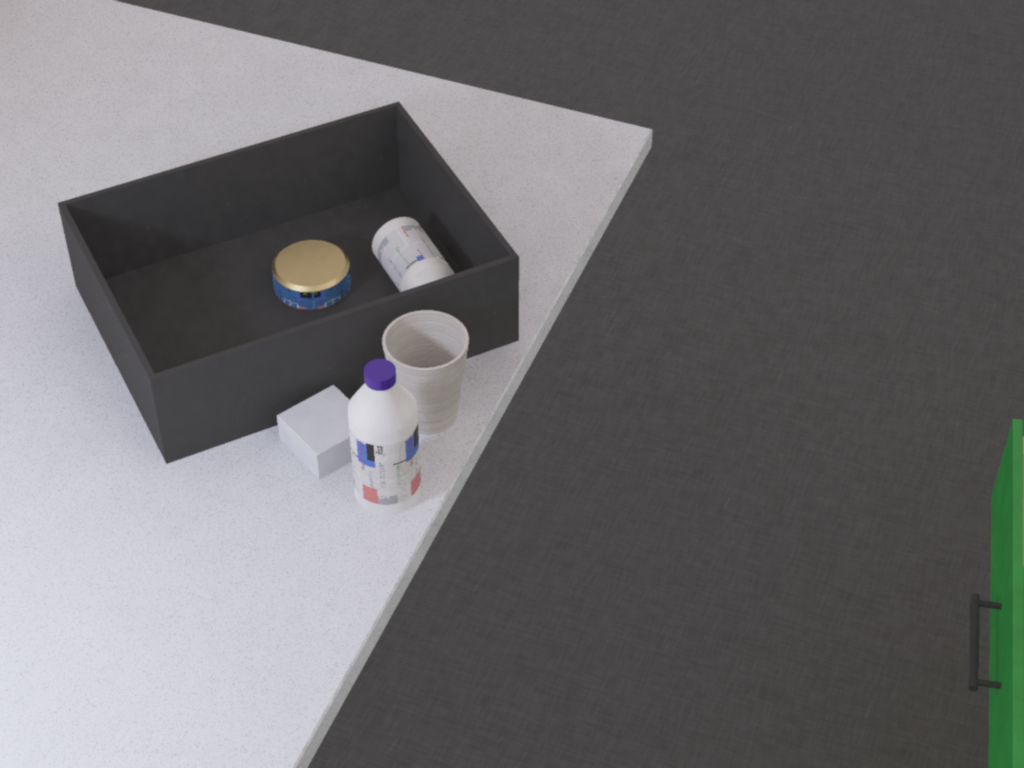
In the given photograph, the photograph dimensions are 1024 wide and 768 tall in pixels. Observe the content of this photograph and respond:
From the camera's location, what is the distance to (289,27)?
11.922 feet

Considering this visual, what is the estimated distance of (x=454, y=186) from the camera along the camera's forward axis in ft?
6.577

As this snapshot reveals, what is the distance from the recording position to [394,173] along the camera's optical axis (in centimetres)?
216.1

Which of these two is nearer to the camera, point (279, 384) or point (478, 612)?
point (279, 384)

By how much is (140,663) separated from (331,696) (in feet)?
0.594

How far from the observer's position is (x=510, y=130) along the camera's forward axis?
2260 mm

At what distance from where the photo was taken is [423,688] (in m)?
2.526

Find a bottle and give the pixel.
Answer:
(408, 254)

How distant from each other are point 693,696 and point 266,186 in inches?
36.96

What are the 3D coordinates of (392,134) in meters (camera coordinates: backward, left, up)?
(-2.121, 0.137, 0.286)

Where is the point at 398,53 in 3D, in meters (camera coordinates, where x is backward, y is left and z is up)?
(-3.573, 0.219, 0.638)

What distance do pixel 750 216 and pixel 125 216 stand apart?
1.478 metres

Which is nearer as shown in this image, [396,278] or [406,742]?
[396,278]

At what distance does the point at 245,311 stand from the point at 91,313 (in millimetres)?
166

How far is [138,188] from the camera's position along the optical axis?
200.3 centimetres

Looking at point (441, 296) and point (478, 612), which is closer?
point (441, 296)

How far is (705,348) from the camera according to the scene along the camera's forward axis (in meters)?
2.998

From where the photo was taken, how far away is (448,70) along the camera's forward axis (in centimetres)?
353.4
